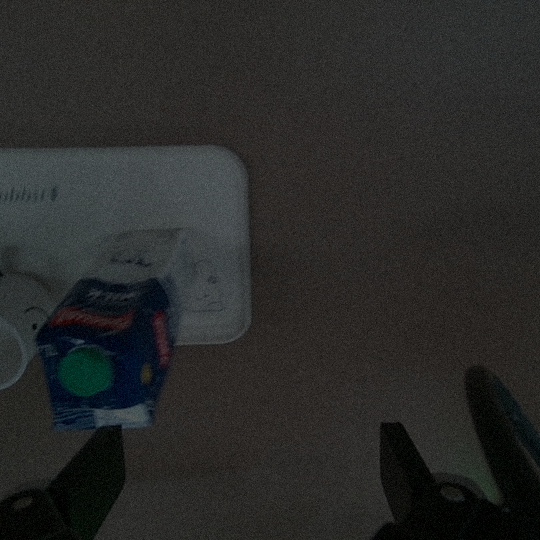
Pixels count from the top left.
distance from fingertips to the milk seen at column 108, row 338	15 cm.
